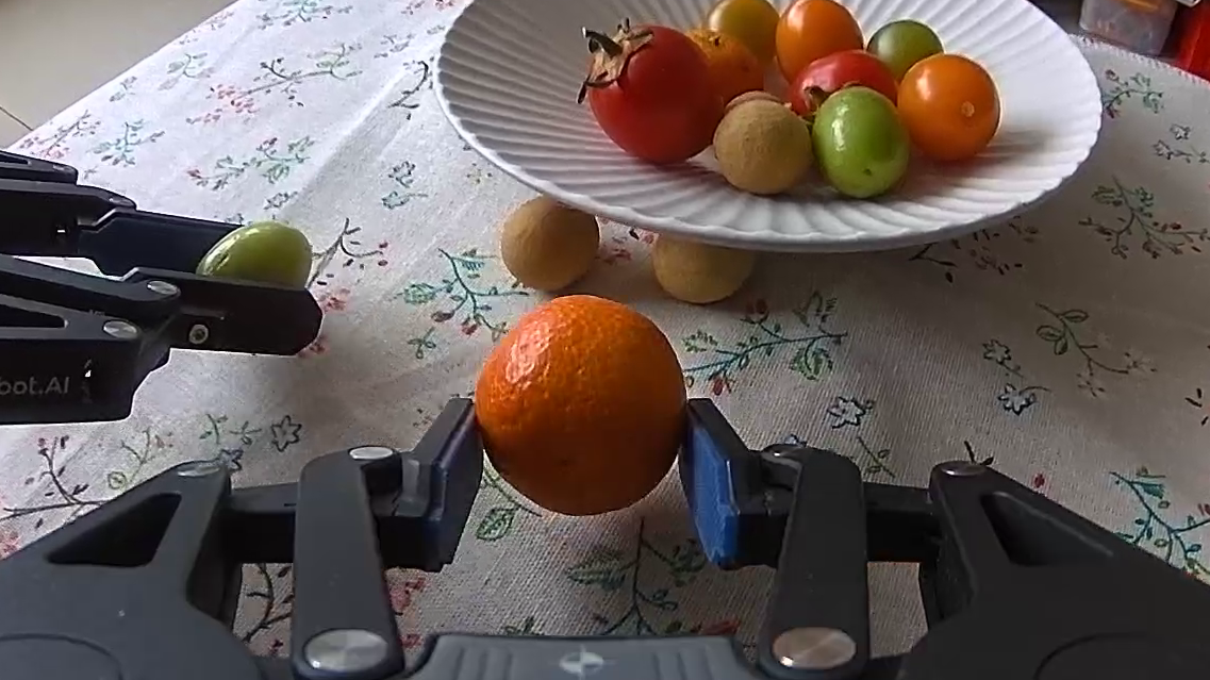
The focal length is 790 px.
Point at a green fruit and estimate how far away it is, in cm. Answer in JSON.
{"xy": [860, 138], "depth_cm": 18.8}
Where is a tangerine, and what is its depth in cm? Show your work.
Position in the image: (582, 387)
Edge pixels: (527, 496), (639, 314)
Size in the image = sqrt((639 - 527)^2 + (496 - 314)^2) = 214 px
Real size ≈ 3.6 cm
Depth = focal length * real size / size in the image = 790 * 3.6 / 214 = 13.3 cm
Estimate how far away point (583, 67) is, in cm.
26.5
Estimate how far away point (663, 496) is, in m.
0.17
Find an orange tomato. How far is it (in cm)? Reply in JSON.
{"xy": [948, 99], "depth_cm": 19.0}
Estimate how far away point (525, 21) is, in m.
0.27
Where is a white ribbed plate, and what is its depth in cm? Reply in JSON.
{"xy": [511, 61], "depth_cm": 25.0}
